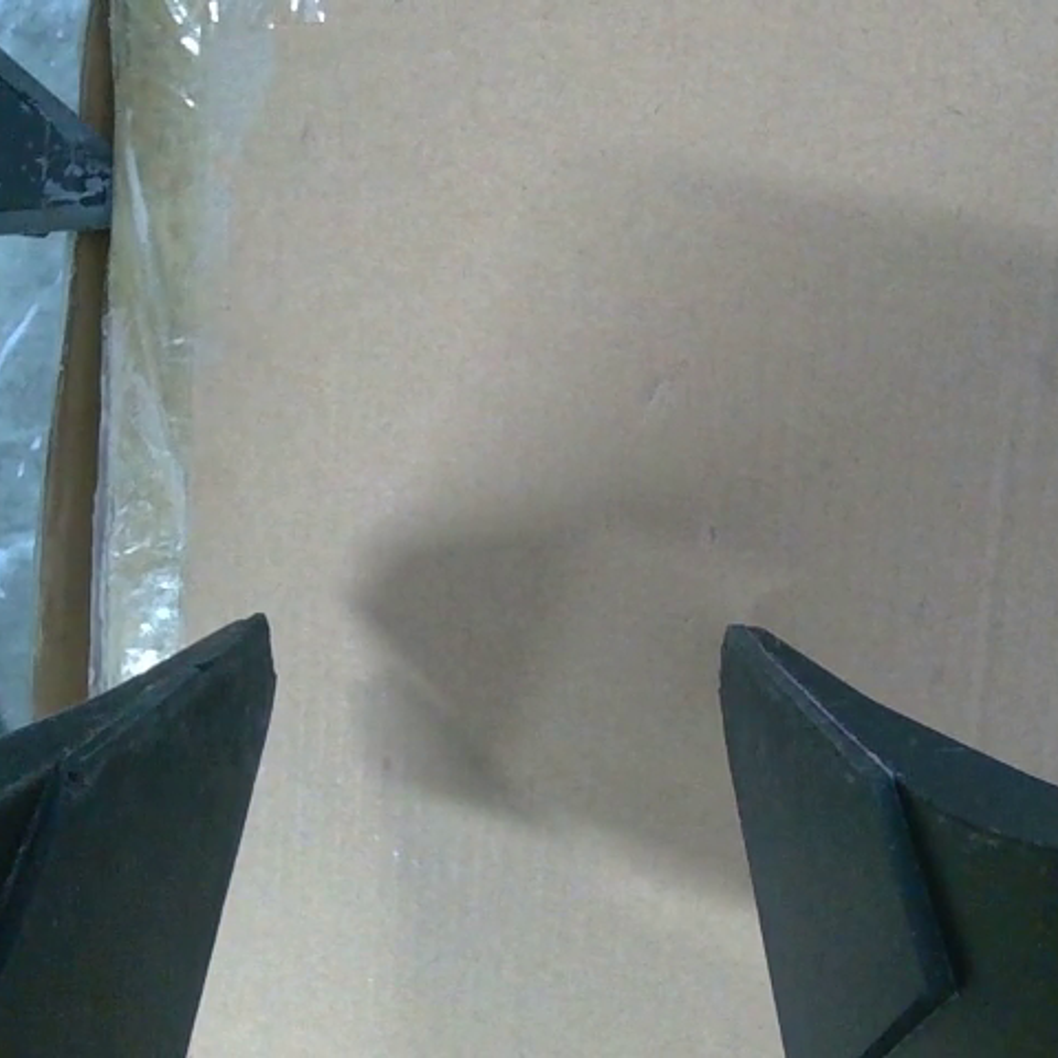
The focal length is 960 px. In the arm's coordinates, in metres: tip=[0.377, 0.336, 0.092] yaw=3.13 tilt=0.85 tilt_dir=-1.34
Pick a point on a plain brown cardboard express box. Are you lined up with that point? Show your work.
Plain brown cardboard express box: at (721, 281)
Where the gripper would land, going straight down: (522, 630)
Offset right in the picture ≈ 0.033 m
Offset up in the picture ≈ 0.057 m
Picture right, in the arm's axes = (cos(yaw), sin(yaw)) = (cos(3.13), sin(3.13)) = (-1.000, 0.012)
Picture up, in the arm's axes = (-sin(yaw), cos(yaw)) = (-0.012, -1.000)
Move = offset right × picture right + offset up × picture up = 0.033 × (-1.000, 0.012) + 0.057 × (-0.012, -1.000) = (-0.034, -0.057) m
Goal = tip + move = (0.377, 0.336) + (-0.034, -0.057) = (0.343, 0.279) m
Length of the move = √((-0.034)² + (-0.057)²) = 0.066 m
Lined up (within 0.02 m)? 0.066 ≥ 0.02, so no
